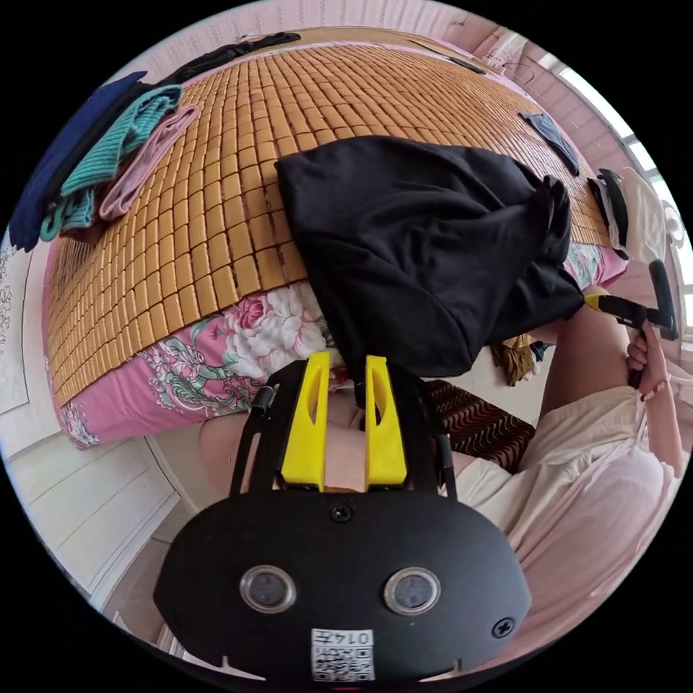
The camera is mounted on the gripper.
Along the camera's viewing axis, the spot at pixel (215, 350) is 0.172 meters out.
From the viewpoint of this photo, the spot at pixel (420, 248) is 0.171 meters away.
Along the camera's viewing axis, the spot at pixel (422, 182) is 0.165 meters out.
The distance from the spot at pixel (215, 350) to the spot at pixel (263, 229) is 0.124 meters.
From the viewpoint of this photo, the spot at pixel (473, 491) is 0.163 meters away.
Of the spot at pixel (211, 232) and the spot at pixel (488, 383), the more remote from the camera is the spot at pixel (488, 383).
